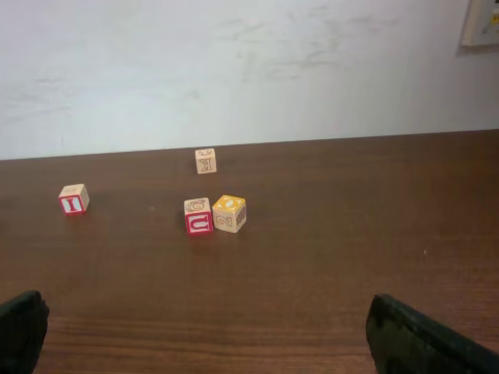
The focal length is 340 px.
Must the jaws be moved left so they line up with the wooden block at pixel (230, 208)?
A. No
B. Yes

A

How far is the wooden block at pixel (230, 208) in front of your fingers, counting only the gripper's forward direction?
A. 61.1 in
B. 19.2 in
C. 10.8 in
D. 34.2 in

C

